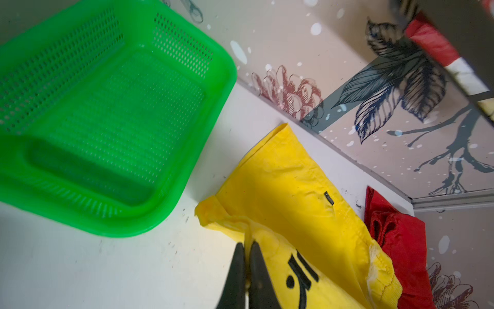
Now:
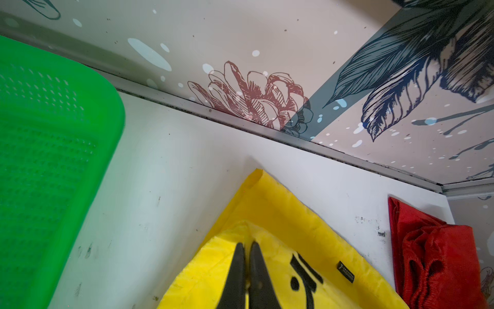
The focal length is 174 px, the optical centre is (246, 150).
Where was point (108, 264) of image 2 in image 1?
[204, 151]
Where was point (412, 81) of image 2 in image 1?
[385, 100]
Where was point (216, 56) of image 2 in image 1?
[276, 60]
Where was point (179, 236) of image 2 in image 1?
[238, 153]
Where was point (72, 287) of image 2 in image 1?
hidden
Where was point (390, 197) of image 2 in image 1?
[368, 186]
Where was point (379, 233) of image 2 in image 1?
[356, 205]
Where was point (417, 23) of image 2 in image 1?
[386, 66]
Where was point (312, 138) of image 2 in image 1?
[319, 132]
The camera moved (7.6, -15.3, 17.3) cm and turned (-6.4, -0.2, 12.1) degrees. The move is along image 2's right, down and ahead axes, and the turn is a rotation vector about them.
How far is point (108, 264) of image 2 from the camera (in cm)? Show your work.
In image 1: (204, 151)
Lens distortion: small, but non-square pixels can throw off triangulation
Estimated depth ≈ 21.3 cm
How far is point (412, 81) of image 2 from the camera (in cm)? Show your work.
In image 1: (385, 100)
Lens distortion: small
Corrected for the turn = (385, 100) rotated by (6.4, 0.2, -12.1) degrees = (377, 48)
Parallax in x = 377 − 412 = -35 px
Pixels from centre = 377 − 246 = 131 px
Depth = (focal length × move right − pixels from centre × move ahead) / parallax = (174 × 7.6 − 131 × 17.3) / (-35) = (1322.4 − 2266.3) / (-35) = -943.9 / (-35) = 27.0 cm
